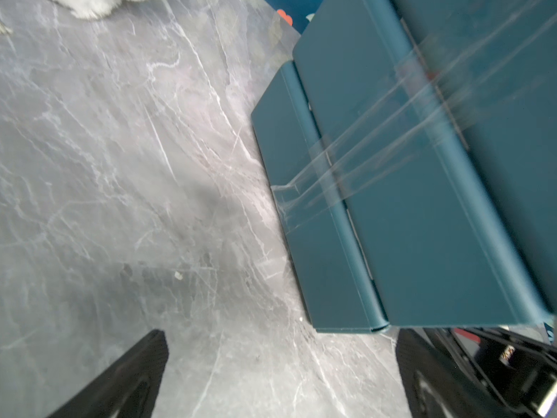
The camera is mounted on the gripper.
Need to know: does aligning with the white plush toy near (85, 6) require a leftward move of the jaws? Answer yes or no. Yes.
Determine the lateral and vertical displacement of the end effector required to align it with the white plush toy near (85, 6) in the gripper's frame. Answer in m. Aligning the claw with the white plush toy near (85, 6) in the gripper frame takes 0.156 m to the left and 0.136 m up.
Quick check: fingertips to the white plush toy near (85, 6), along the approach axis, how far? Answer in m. The white plush toy near (85, 6) is 0.169 m ahead.
